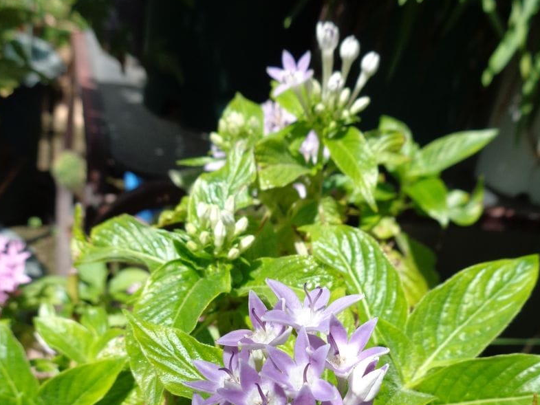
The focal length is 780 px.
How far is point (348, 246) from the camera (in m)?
0.225
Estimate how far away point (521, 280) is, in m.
0.224
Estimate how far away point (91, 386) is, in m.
0.223
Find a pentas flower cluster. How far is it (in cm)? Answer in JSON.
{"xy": [284, 401], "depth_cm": 16.6}
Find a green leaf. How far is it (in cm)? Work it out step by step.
Pixel: (468, 311)
Edge pixels: (411, 364), (537, 258)
Apparent size = √((537 - 411)² + (364 - 258)²) = 165 px
Real size ≈ 4.8 cm
Depth = focal length · real size / apparent size = 780 · 4.8 / 165 = 22.7 cm
